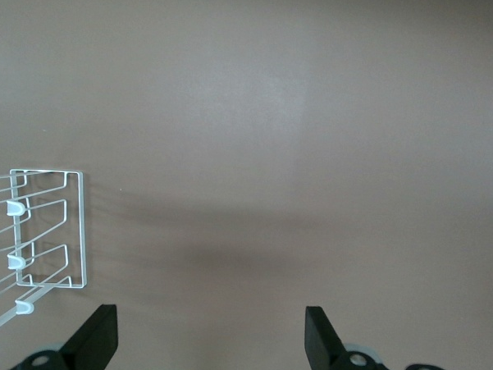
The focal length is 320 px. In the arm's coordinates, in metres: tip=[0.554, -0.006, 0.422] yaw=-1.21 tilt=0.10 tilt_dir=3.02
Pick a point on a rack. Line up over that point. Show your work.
Rack: at (9, 212)
Spot straight below the gripper: (238, 185)
Offset right in the picture ≈ -0.318 m
Offset up in the picture ≈ -0.011 m
Picture right, in the arm's axes = (cos(yaw), sin(yaw)) = (cos(-1.21), sin(-1.21)) = (0.353, -0.936)
Picture up, in the arm's axes = (-sin(yaw), cos(yaw)) = (0.936, 0.353)
Move = offset right × picture right + offset up × picture up = -0.318 × (0.353, -0.936) + (-0.011) × (0.936, 0.353) = (-0.123, 0.294) m
Target = tip + move = (0.554, -0.006) + (-0.123, 0.294) = (0.431, 0.288) m
Distance to move = √((-0.123)² + 0.294²) = 0.319 m
Lined up to begin with (within 0.02 m)? 0.319 ≥ 0.02, so no
